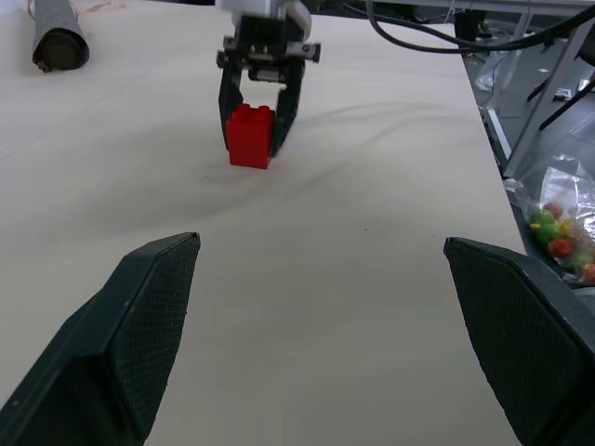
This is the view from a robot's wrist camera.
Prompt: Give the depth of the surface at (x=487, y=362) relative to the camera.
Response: 7.9 centimetres

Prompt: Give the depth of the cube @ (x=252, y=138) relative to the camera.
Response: 28.1 centimetres

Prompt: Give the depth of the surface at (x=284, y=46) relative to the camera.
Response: 27.4 centimetres

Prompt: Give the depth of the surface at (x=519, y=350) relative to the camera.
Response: 6.9 centimetres

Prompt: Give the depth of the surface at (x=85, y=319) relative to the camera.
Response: 6.1 centimetres

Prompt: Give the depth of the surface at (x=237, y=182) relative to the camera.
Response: 27.8 centimetres

